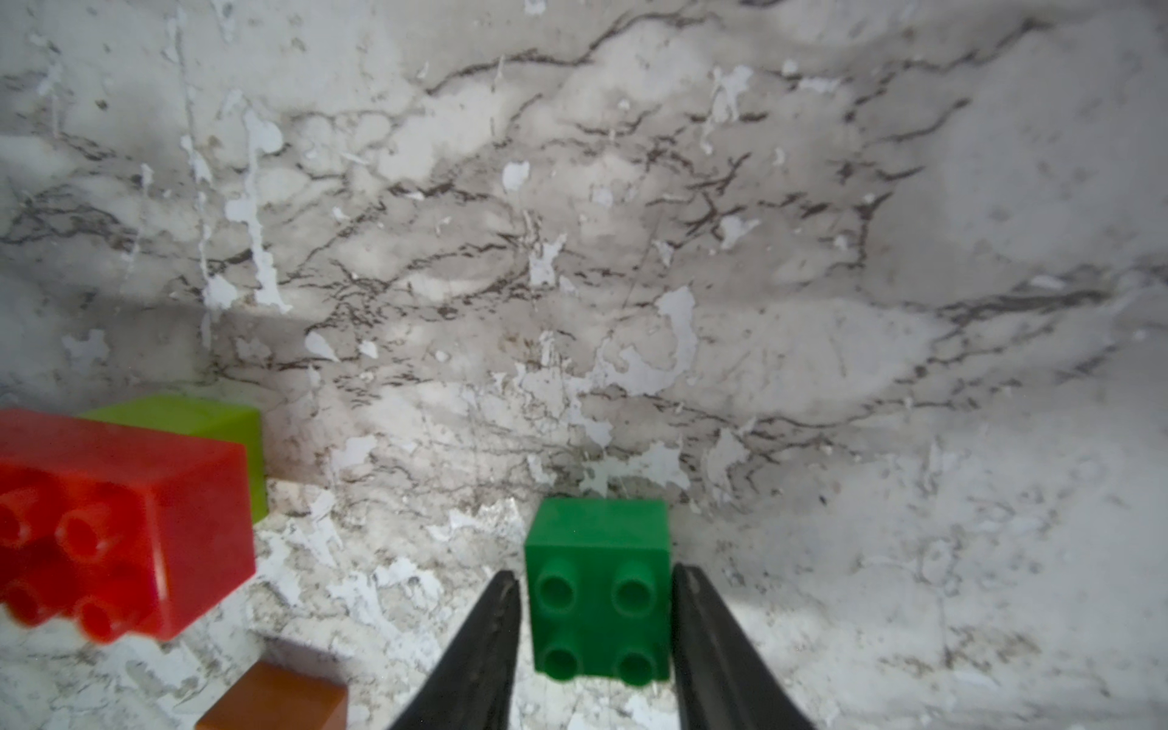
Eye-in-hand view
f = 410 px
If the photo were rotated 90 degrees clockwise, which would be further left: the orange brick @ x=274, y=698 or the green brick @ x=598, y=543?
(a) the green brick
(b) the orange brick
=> b
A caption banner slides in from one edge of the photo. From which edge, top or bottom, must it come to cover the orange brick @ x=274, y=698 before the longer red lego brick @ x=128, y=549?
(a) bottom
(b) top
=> a
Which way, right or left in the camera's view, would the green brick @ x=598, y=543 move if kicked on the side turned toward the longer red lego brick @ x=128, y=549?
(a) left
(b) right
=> b
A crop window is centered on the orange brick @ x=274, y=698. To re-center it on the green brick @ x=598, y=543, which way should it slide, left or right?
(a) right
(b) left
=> a
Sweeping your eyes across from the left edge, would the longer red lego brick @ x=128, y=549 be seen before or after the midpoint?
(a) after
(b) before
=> b
